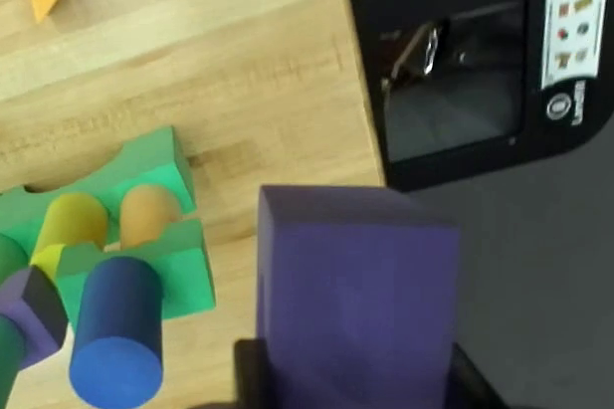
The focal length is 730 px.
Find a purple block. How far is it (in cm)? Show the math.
Location: (359, 302)
Opposite edges: (273, 368), (446, 374)
Size in the image = sqrt((446 - 273)^2 + (374 - 368)^2) = 173 px
Physical size ≈ 3.7 cm
Distance = focal length * physical size / size in the image = 730 * 3.7 / 173 = 15.6 cm
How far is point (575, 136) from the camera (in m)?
1.036
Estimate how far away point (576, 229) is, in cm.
154.9
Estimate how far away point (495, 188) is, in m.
1.508
